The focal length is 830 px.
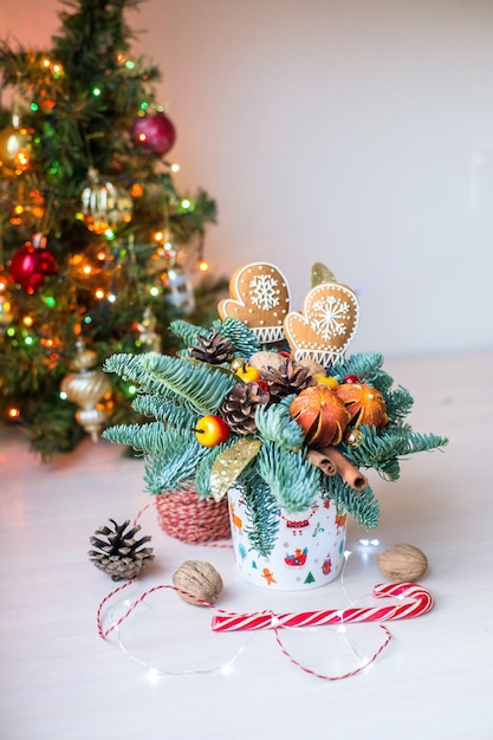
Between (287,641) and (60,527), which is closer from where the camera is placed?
(287,641)

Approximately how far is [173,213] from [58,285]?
20 cm

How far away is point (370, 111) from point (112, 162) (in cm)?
50

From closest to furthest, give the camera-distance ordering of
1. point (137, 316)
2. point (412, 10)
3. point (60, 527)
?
point (60, 527), point (137, 316), point (412, 10)

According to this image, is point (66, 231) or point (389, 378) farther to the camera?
point (66, 231)

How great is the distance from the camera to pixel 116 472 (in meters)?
1.08

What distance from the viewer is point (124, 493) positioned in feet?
3.31

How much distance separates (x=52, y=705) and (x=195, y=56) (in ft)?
3.56

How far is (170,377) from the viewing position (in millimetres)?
658

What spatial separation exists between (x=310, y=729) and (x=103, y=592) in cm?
26

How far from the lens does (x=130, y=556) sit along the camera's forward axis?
2.57ft

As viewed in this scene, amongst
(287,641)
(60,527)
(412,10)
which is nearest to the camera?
(287,641)

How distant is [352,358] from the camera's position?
795mm

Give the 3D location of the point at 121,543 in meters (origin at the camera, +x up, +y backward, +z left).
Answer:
(-0.16, -0.79, 0.12)

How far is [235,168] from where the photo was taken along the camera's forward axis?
1429 mm

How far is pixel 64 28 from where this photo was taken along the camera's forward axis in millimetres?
1093

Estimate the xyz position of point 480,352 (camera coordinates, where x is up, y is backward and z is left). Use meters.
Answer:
(0.03, -1.53, -0.43)

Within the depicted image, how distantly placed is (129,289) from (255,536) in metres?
0.52

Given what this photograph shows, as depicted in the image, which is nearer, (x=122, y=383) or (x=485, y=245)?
(x=122, y=383)

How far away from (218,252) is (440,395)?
1.51 ft

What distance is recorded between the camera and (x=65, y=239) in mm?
1162

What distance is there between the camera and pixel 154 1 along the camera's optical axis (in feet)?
4.40

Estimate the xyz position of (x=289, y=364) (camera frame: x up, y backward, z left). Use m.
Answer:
(0.00, -0.69, -0.04)
